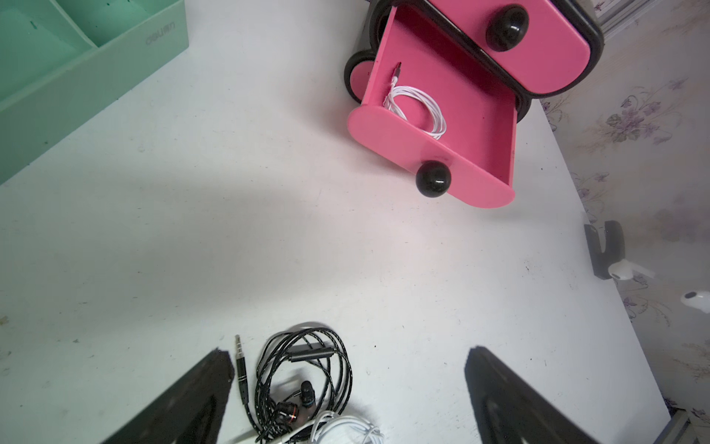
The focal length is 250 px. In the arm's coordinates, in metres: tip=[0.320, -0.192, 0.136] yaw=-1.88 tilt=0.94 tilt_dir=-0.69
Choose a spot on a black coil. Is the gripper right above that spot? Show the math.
Black coil: pixel (310, 353)
Where the gripper would land: (281, 342)
Offset right in the image ~ 0.024 m
Offset up in the image ~ -0.009 m
Image right, in the arm's axes = (cos(yaw), sin(yaw)) = (cos(-1.88), sin(-1.88)) = (-0.304, -0.953)
Image up, in the arm's axes = (-sin(yaw), cos(yaw)) = (0.953, -0.304)
Move = offset right * image right + offset up * image up = 0.024 * (-0.304, -0.953) + (-0.009) * (0.953, -0.304) = (-0.016, -0.020) m
New position = tip + move = (0.320, -0.192) + (-0.016, -0.020) = (0.304, -0.212) m
Distance to move = sqrt((-0.016)**2 + (-0.020)**2) = 0.026 m
Lined up (within 0.02 m)? 0.026 >= 0.02, so no
